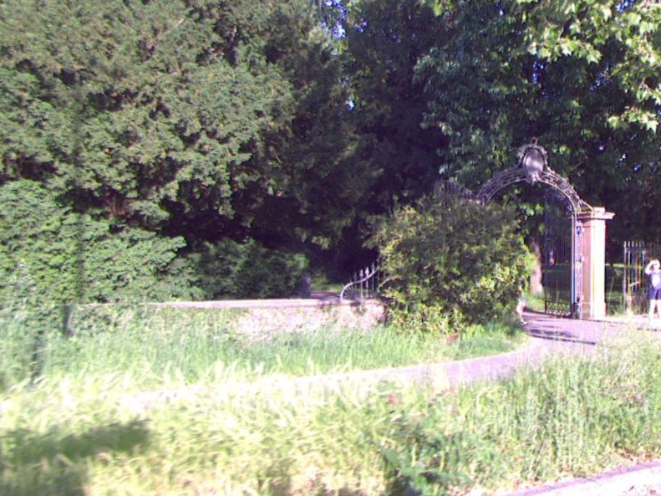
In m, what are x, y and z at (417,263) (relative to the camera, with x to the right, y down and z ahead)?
(2.03, 0.35, 19.07)

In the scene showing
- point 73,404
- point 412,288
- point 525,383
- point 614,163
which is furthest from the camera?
point 614,163

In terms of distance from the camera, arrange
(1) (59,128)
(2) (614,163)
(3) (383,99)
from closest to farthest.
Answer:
1. (1) (59,128)
2. (2) (614,163)
3. (3) (383,99)

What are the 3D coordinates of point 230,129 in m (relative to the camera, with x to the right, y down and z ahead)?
(-2.45, -2.88, 21.47)

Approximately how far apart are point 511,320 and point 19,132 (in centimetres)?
1297

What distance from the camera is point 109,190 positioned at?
85.8ft

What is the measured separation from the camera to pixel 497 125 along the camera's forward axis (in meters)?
31.6

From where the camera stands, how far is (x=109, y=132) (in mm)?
22790

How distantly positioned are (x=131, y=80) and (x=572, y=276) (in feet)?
43.7

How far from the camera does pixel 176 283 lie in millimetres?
26663

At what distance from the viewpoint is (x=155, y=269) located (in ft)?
84.7

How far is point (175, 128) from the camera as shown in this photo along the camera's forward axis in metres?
22.0

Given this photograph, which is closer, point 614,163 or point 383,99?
point 614,163

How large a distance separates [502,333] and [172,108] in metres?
9.61

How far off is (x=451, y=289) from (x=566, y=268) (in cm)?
716

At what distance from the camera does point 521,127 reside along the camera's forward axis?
3247cm

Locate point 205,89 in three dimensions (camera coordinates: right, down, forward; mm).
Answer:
(-2946, -3693, 20738)

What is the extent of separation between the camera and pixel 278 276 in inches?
1058

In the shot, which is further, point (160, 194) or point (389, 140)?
point (389, 140)

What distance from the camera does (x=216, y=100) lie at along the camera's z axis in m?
20.9

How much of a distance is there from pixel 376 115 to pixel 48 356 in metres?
31.8

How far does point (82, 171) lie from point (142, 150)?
1.70m

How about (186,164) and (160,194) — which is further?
(160,194)
